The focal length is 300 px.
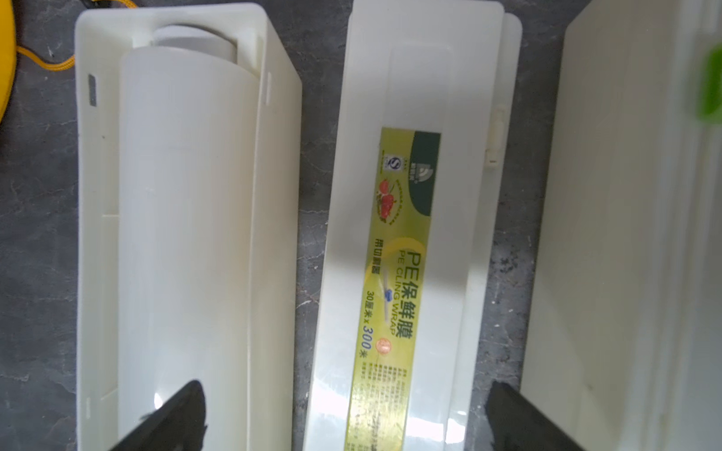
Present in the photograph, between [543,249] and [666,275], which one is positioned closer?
[666,275]

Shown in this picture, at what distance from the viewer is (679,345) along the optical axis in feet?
0.34

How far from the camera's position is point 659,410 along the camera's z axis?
0.346 ft

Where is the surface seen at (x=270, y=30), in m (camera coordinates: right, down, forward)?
(-0.042, -0.083, 0.136)

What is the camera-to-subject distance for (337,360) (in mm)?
141

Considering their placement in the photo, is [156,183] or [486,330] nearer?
[156,183]

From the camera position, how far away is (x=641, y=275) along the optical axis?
10.8cm

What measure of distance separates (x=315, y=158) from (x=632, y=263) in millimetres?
158

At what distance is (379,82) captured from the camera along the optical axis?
0.13 meters

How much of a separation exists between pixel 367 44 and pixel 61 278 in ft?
0.82

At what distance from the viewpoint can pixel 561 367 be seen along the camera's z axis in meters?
0.15

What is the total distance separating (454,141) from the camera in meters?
0.13

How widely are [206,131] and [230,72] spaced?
0.086 feet

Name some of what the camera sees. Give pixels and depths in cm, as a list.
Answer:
- lid [449, 187]: 13.3 cm
- plastic wrap roll [185, 234]: 12.7 cm

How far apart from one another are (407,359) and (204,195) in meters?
0.11

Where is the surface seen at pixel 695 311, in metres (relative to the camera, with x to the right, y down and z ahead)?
(0.112, 0.027, 0.103)

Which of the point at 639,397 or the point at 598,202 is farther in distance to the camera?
the point at 598,202

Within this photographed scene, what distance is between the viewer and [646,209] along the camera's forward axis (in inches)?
4.31
